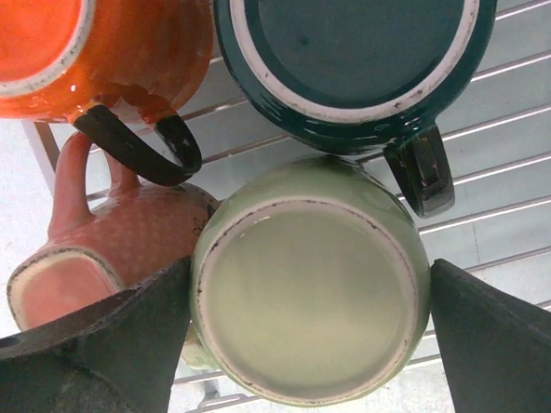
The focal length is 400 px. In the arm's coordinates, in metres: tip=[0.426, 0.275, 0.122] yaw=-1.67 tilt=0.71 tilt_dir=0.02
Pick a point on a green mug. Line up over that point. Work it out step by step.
Green mug: at (310, 267)
Spot straight below the gripper: (310, 268)
Error right in the image: about 0.002 m
Error up in the image: about 0.008 m
Image right, in the arm's axes = (cos(yaw), sin(yaw)) = (cos(-1.67), sin(-1.67)) = (-0.099, -0.995)
Image up, in the arm's axes = (-sin(yaw), cos(yaw)) = (0.995, -0.099)
Move = error right * image right + error up * image up = 0.002 * (-0.099, -0.995) + 0.008 * (0.995, -0.099) = (0.008, -0.003) m
Goal = tip + move = (0.426, 0.275) + (0.008, -0.003) = (0.434, 0.272) m
Length of the move = sqrt(0.008^2 + (-0.003)^2) = 0.009 m
Lined up before the move (within 0.02 m)? 0.009 < 0.02, so yes
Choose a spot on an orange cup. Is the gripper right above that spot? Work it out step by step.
Orange cup: at (93, 64)
Spot straight below the gripper: (310, 268)
Error right in the image: about -0.066 m
Error up in the image: about 0.071 m
Image right, in the arm's axes = (cos(yaw), sin(yaw)) = (cos(-1.67), sin(-1.67)) = (-0.099, -0.995)
Image up, in the arm's axes = (-sin(yaw), cos(yaw)) = (0.995, -0.099)
Move = error right * image right + error up * image up = -0.066 * (-0.099, -0.995) + 0.071 * (0.995, -0.099) = (0.077, 0.059) m
Goal = tip + move = (0.426, 0.275) + (0.077, 0.059) = (0.503, 0.334) m
Length of the move = sqrt(0.077^2 + 0.059^2) = 0.097 m
Lined up (within 0.02 m)? 0.097 >= 0.02, so no
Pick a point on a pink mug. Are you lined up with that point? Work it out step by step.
Pink mug: at (113, 242)
Spot straight below the gripper: (310, 268)
Error right in the image: about -0.067 m
Error up in the image: about 0.012 m
Image right, in the arm's axes = (cos(yaw), sin(yaw)) = (cos(-1.67), sin(-1.67)) = (-0.099, -0.995)
Image up, in the arm's axes = (-sin(yaw), cos(yaw)) = (0.995, -0.099)
Move = error right * image right + error up * image up = -0.067 * (-0.099, -0.995) + 0.012 * (0.995, -0.099) = (0.019, 0.065) m
Goal = tip + move = (0.426, 0.275) + (0.019, 0.065) = (0.445, 0.340) m
Length of the move = sqrt(0.019^2 + 0.065^2) = 0.068 m
Lined up (within 0.02 m)? 0.068 >= 0.02, so no
